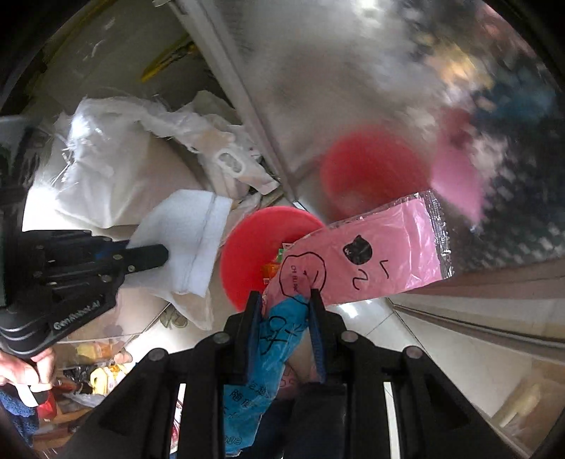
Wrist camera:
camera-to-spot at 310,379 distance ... 19.5 inches
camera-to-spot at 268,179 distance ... 16.7 inches
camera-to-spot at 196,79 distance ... 10.0 inches
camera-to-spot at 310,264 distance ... 4.2 inches
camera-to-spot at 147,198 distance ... 11.9 inches
